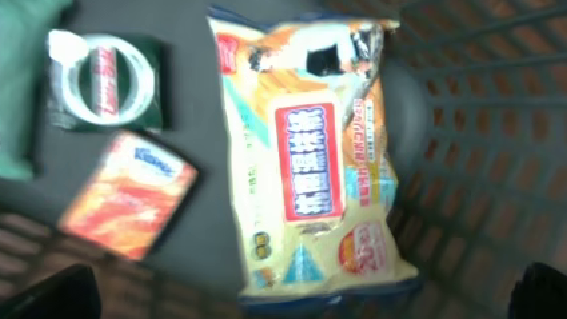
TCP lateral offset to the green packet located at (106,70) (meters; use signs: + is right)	-0.126
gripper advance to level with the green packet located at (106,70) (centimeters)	19.4
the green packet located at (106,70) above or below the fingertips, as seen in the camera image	above
